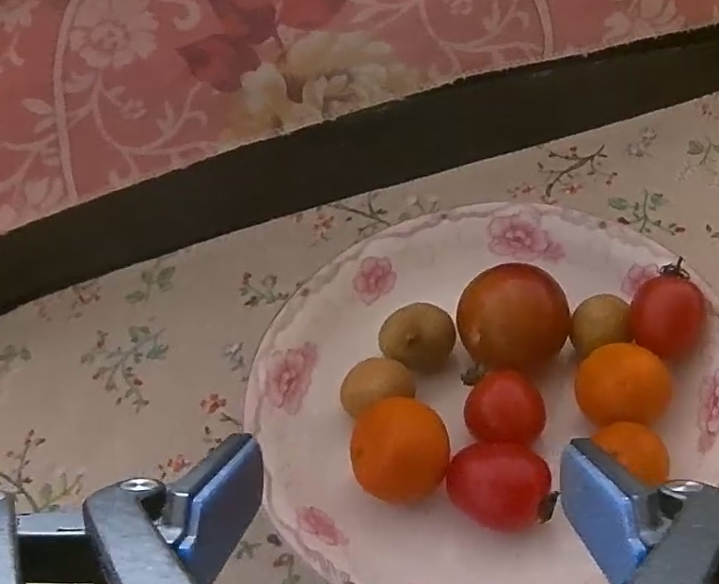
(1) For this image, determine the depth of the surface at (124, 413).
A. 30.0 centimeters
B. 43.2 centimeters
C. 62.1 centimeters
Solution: A
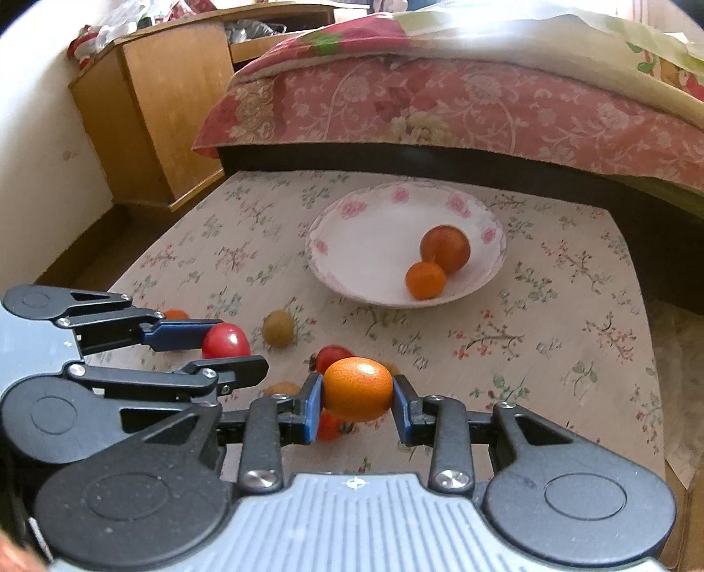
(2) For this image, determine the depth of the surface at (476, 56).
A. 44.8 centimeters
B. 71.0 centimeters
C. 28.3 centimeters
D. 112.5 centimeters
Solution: C
